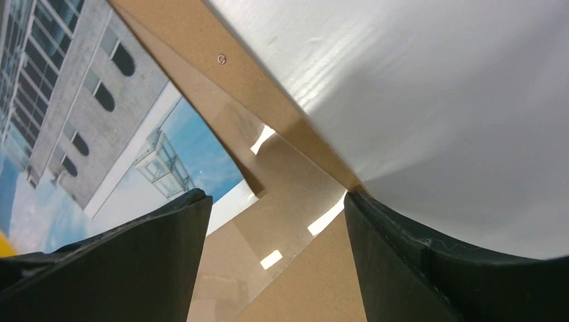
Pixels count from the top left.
How far does pixel (345, 78) lie from the point of view of this shot? Tell me briefly.

About 133 mm.

Camera-wise, pixel (512, 235) or pixel (227, 14), which is closer? Tell me briefly.

Pixel (512, 235) is closer.

What's the spatial distance between pixel (157, 80) and pixel (351, 266)? Tell me briefly.

About 162 mm, straight-line.

Which sits further from the lens, pixel (312, 257) or pixel (134, 198)? Tell me briefly.

That's pixel (134, 198).

Quick one: depth of pixel (351, 266)? Tell me briefly.

It's roughly 166 mm from the lens.

Tell me the distance from the viewpoint to pixel (157, 80). Tell me briefly.

Pixel (157, 80) sits about 180 mm away.

how far is it pixel (227, 14) to pixel (134, 198)
Tell me briefly.

approx 163 mm

